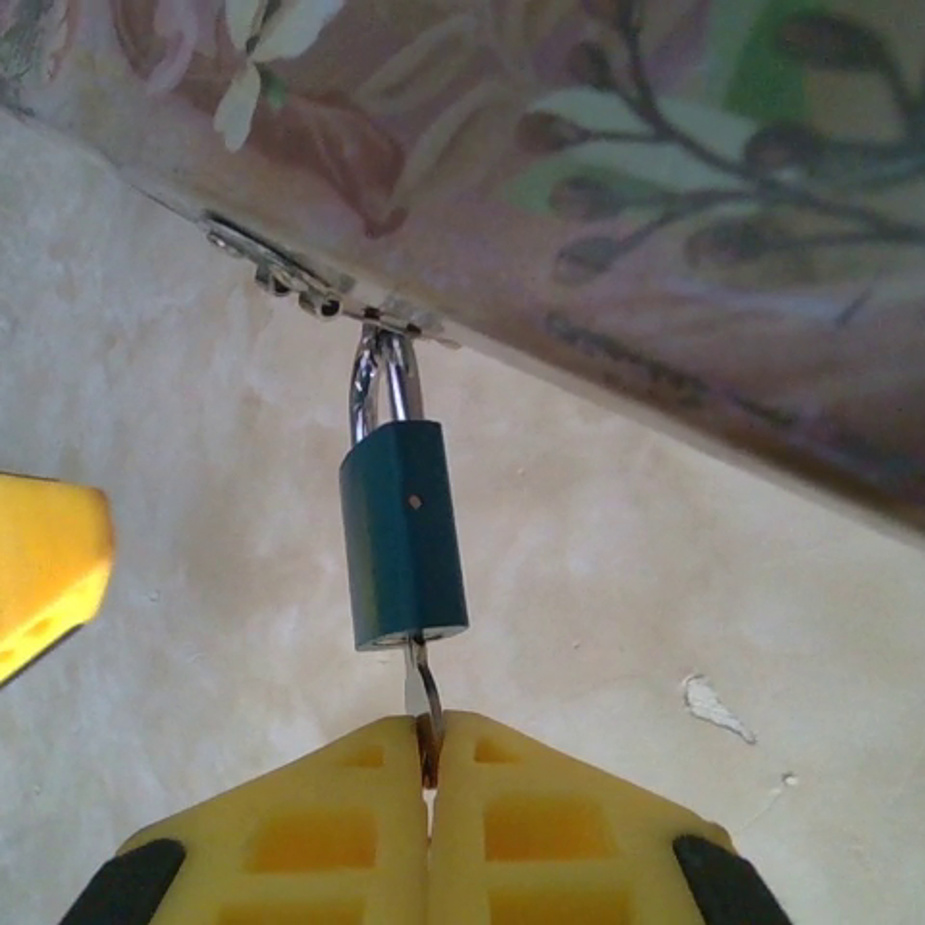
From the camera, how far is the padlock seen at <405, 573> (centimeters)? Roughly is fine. 8
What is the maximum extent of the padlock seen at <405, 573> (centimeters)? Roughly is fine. 4
